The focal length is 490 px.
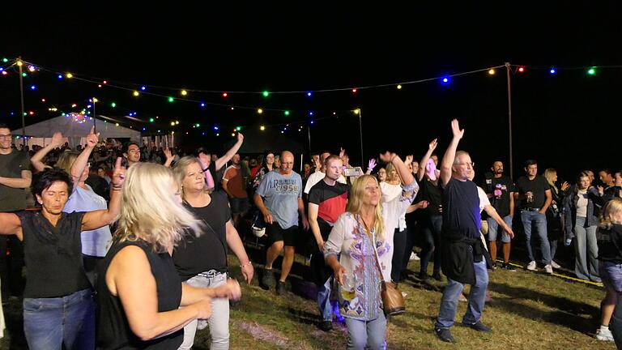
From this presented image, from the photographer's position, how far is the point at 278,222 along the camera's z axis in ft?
24.5

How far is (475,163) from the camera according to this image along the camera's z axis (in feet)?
56.5

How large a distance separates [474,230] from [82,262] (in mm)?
4135

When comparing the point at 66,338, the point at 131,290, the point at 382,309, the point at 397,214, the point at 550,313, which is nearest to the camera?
the point at 131,290

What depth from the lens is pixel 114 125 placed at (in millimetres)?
32875

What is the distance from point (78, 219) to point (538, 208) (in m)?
8.24

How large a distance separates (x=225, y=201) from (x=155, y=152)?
72.1 ft

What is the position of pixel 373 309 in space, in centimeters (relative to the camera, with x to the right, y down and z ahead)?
(51, 109, 395)

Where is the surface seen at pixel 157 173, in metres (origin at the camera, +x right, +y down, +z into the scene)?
(-0.75, -0.01, 2.37)

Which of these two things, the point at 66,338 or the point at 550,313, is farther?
the point at 550,313

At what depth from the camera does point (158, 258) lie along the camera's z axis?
7.47 feet

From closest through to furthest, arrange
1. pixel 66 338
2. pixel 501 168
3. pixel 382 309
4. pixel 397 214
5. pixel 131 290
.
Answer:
pixel 131 290 → pixel 66 338 → pixel 382 309 → pixel 397 214 → pixel 501 168

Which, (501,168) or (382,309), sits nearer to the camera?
(382,309)

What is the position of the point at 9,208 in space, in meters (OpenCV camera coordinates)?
(-3.70, 0.41, 5.96)

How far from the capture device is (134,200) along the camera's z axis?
91.2 inches

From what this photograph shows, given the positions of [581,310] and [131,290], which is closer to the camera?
[131,290]

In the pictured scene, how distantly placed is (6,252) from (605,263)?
712 centimetres

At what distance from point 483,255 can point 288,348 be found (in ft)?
8.19

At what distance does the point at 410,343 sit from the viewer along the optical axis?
5512mm

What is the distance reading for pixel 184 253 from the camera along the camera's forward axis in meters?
3.87

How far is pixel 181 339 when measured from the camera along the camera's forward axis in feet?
8.18

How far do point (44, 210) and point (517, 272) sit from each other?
792cm

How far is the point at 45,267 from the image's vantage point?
3.24 m
